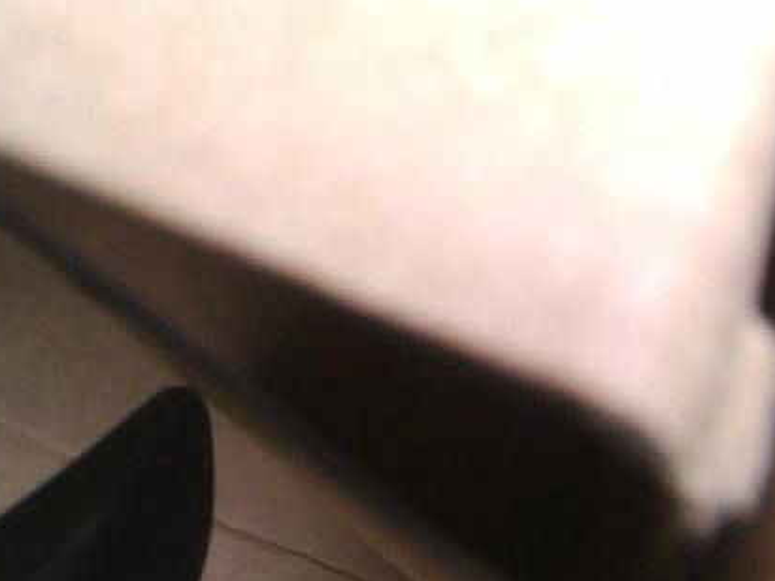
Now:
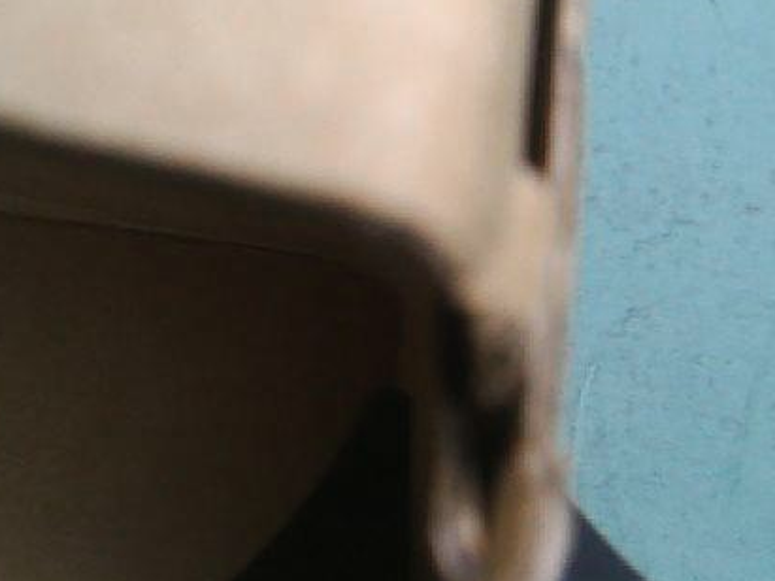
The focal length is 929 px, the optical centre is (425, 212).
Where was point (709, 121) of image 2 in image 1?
out of view
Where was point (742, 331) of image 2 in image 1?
out of view
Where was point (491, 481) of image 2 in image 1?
on the gripper
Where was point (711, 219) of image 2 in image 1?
out of view
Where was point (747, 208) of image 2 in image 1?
out of view
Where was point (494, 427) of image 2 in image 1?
on the gripper
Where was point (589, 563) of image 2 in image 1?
on the gripper
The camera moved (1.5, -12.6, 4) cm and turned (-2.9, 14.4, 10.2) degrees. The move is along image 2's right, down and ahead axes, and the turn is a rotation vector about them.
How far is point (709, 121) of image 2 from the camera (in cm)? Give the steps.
In image 1: out of view, so can't triangulate
Depth by eye ≈ 27.6 cm
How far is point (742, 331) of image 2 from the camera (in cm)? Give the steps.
In image 1: out of view, so can't triangulate
Depth by eye ≈ 25.1 cm
